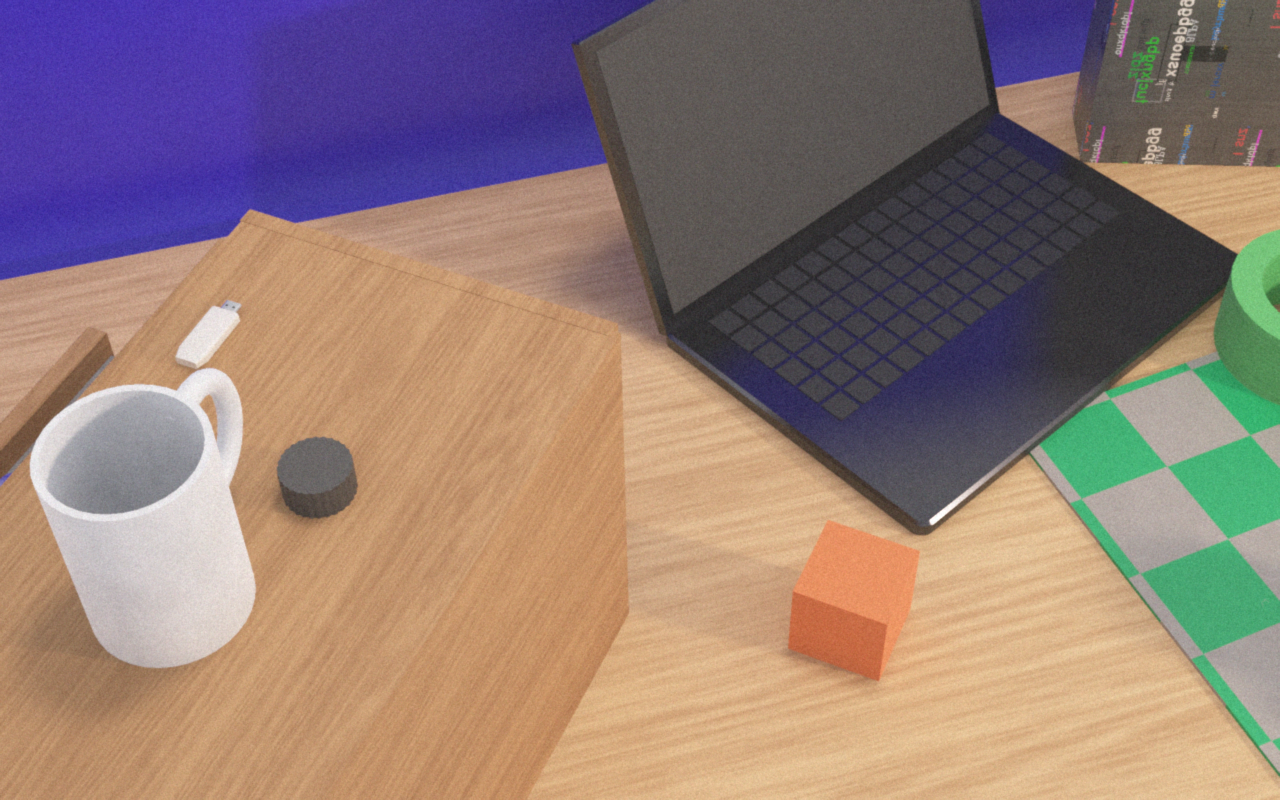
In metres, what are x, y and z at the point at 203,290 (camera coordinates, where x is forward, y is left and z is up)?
(0.839, 0.203, 0.051)

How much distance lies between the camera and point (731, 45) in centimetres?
107.6

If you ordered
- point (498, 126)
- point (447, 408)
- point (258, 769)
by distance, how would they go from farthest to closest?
point (498, 126)
point (447, 408)
point (258, 769)

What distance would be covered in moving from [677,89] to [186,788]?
21.47 inches

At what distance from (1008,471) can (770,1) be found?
314 millimetres

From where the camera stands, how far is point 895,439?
3.422 feet

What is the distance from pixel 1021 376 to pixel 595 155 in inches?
14.25

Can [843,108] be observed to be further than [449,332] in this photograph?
Yes

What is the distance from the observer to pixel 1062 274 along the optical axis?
113.4 centimetres

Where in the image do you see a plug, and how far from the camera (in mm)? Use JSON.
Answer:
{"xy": [208, 335], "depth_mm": 812}

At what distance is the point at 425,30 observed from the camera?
1.159m

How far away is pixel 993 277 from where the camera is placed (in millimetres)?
1132

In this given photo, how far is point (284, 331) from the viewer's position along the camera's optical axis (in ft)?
2.692

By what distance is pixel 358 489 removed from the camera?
2.485 ft

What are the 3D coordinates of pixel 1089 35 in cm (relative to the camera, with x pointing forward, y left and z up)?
(120.5, -29.9, 24.3)

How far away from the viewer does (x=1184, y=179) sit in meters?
1.211

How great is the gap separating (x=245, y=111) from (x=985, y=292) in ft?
1.592

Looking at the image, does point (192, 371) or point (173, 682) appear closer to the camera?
point (173, 682)

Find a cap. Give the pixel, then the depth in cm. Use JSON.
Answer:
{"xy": [317, 477], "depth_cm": 74.1}
